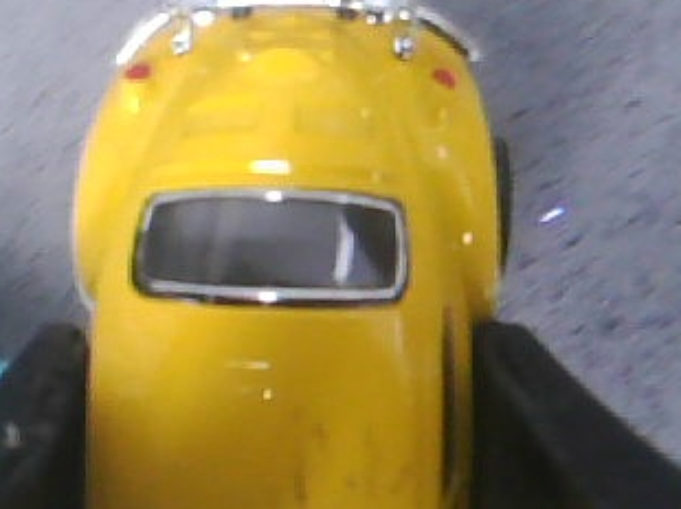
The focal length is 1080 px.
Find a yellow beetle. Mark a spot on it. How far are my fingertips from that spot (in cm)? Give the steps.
Where the fingertips would meet: pixel (274, 459), depth ≈ 11.6 cm
Yellow beetle: pixel (288, 233), depth ≈ 9.8 cm
Ahead = object depth − fingertip depth = 9.8 − 11.6 = -1.8 cm
Right of the fingertips ≈ 0.1 cm
Down from the fingertips ≈ -2.6 cm
Straight-line distance = √(ahead² + right² + down²) = √((-1.8)² + 0.1² + (-2.6)²) = 3.2 cm
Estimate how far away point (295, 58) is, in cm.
10.8
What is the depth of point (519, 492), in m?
0.088
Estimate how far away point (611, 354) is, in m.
0.283
